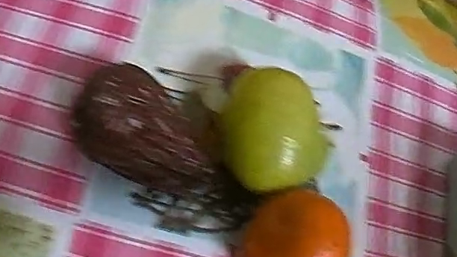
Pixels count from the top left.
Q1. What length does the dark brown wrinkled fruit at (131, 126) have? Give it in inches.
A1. Approximately 2.1 in

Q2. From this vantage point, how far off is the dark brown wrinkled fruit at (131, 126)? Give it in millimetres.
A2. Approximately 152 mm

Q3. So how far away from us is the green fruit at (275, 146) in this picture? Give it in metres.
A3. Approximately 0.162 m

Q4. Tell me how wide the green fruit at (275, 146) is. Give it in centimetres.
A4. Approximately 3.8 cm

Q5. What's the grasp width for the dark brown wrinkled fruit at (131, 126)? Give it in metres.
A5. Approximately 0.034 m

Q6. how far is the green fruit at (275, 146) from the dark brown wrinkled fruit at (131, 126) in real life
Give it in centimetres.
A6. Approximately 5.1 cm

